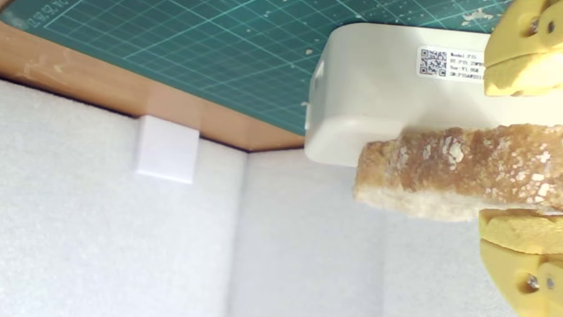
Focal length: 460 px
**Give a pixel on the white block, and its distance along the optical axis in inches. (Use 'NOT_FOUND' if it's out of view.)**
<380, 103>, 10 inches

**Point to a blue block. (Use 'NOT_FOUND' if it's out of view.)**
NOT_FOUND

